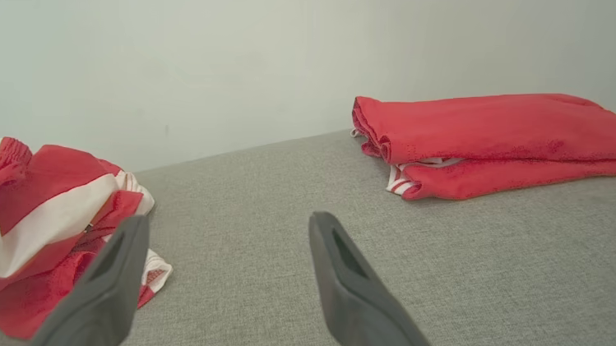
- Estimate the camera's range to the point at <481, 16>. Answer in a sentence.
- The camera sees the point at <481, 16> at a depth of 608 mm.
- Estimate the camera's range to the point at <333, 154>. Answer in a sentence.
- The camera sees the point at <333, 154> at a depth of 412 mm.
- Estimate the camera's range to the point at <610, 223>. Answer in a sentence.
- The camera sees the point at <610, 223> at a depth of 271 mm.
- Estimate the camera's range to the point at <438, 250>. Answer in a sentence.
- The camera sees the point at <438, 250> at a depth of 259 mm.
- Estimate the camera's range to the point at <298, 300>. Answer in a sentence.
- The camera sees the point at <298, 300> at a depth of 231 mm.
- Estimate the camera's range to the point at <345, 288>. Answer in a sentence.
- The camera sees the point at <345, 288> at a depth of 85 mm.
